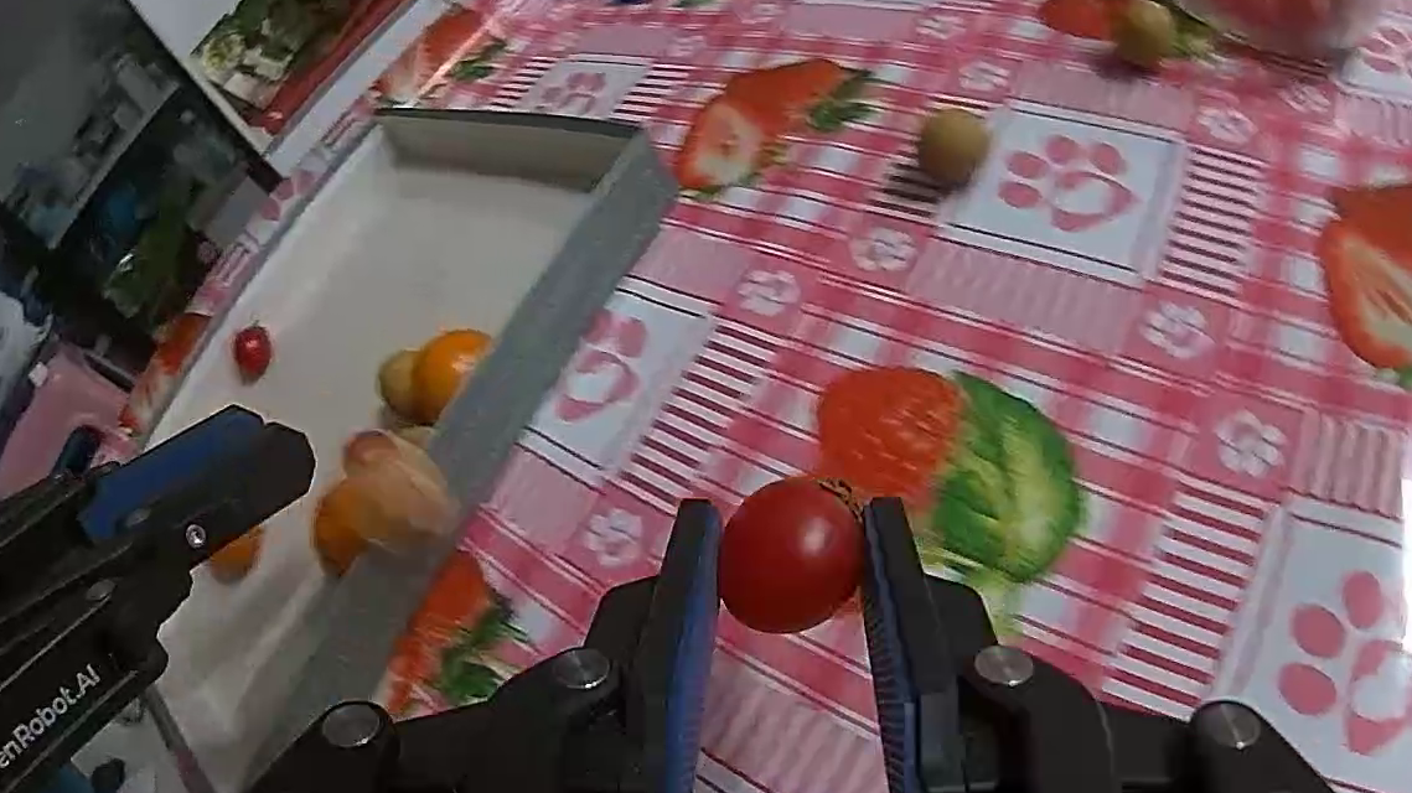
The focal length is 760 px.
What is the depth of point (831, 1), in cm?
34.6
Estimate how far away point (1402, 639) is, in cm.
12.9
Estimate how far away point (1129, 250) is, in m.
0.218
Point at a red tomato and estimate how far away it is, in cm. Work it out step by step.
Location: (794, 555)
Edge pixels: (792, 476), (792, 633)
Span in the image = 633 − 476 = 157 px
Physical span ≈ 2.4 cm
Depth = focal length × physical span ÷ span in the image = 760 × 2.4 ÷ 157 = 11.6 cm
